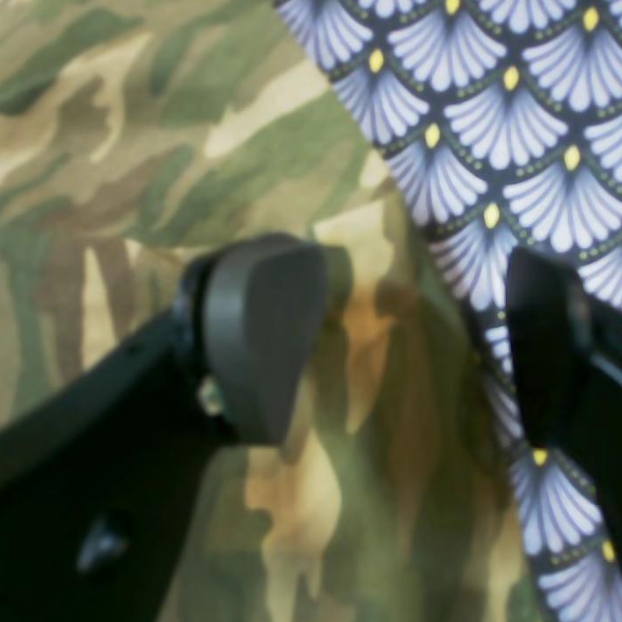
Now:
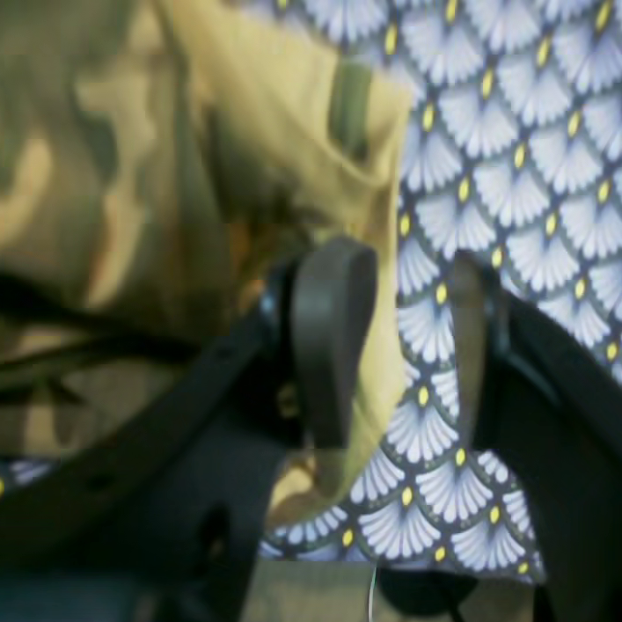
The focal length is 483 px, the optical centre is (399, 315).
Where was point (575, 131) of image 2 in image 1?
out of view
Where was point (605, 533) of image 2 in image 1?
on the gripper
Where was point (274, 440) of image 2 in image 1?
on the gripper
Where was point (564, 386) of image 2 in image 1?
on the gripper
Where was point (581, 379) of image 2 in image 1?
on the gripper
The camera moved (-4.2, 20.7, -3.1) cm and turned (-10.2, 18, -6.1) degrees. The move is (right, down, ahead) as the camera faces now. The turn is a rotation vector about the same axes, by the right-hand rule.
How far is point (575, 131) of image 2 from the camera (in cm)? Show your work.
In image 1: out of view, so can't triangulate
Depth ≈ 19.1 cm
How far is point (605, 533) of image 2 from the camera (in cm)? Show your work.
In image 1: it moves with the camera, so can't triangulate
Depth ≈ 6.5 cm
